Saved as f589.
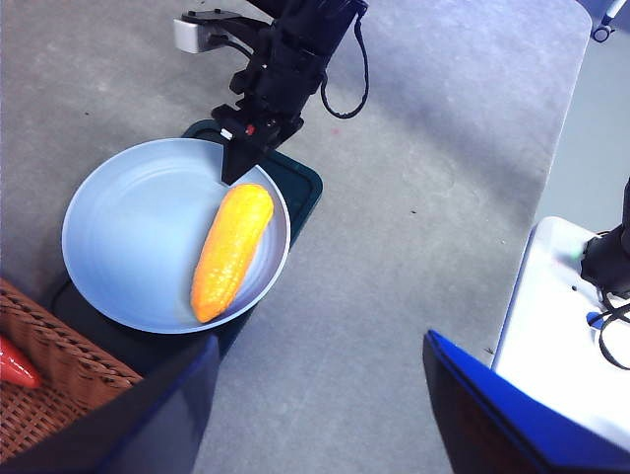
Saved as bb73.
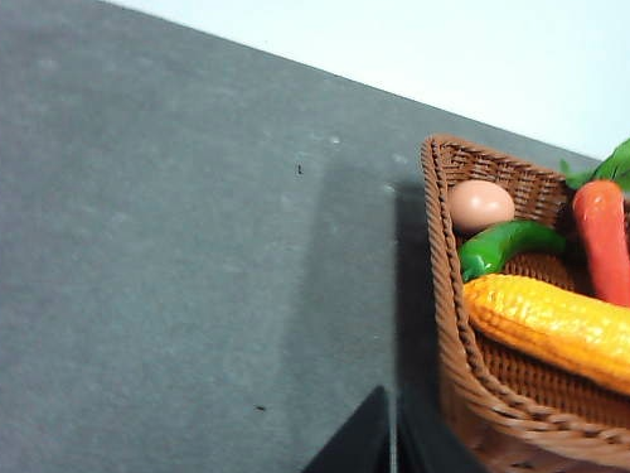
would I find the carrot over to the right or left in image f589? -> left
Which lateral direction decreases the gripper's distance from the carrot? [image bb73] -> right
